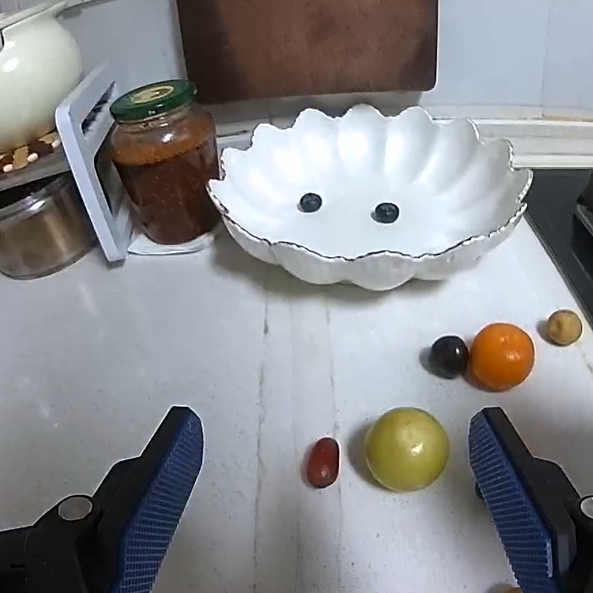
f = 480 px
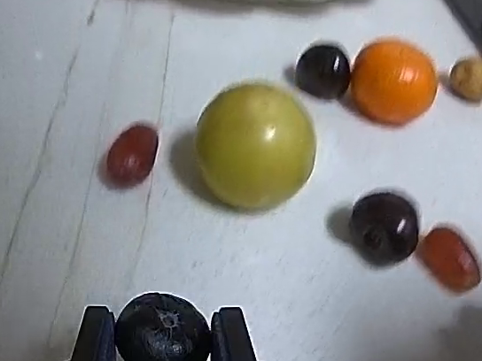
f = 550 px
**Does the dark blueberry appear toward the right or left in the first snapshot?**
right

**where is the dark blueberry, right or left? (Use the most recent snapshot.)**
left

